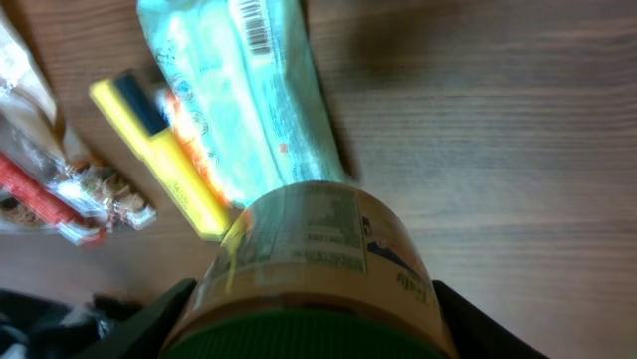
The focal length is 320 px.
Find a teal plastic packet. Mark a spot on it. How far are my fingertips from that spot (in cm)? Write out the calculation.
Where the fingertips would meet: pixel (314, 297), depth ≈ 9.5 cm
Teal plastic packet: pixel (229, 45), depth ≈ 14.4 cm
Ahead = object depth − fingertip depth = 14.4 − 9.5 = 4.9 cm
Right of the fingertips ≈ -3.8 cm
Down from the fingertips ≈ -9.4 cm
Straight-line distance = √(ahead² + right² + down²) = √(4.9² + (-3.8)² + (-9.4)²) = 11.3 cm
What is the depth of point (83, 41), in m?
0.19
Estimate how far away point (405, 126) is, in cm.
16.3
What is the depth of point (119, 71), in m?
0.20
